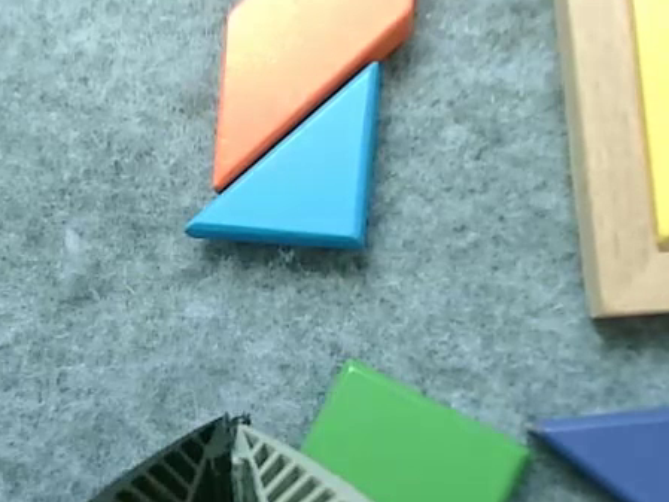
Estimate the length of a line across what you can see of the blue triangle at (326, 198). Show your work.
True size ~ 2.5 cm
Edge pixels: (279, 144), (364, 242)
Size in pixels = sqrt((364 - 279)**2 + (242 - 144)**2) = 130 px
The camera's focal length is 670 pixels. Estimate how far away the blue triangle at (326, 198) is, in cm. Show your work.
Distance = focal length * true size / size in pixels = 670 * 2.5 / 130 = 12.9 cm
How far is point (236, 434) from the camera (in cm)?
12.7
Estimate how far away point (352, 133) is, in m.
0.124
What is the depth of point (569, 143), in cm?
12.5
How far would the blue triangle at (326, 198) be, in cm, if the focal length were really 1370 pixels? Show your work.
Distance = focal length * true size / size in pixels = 1370 * 2.5 / 130 = 26.3 cm
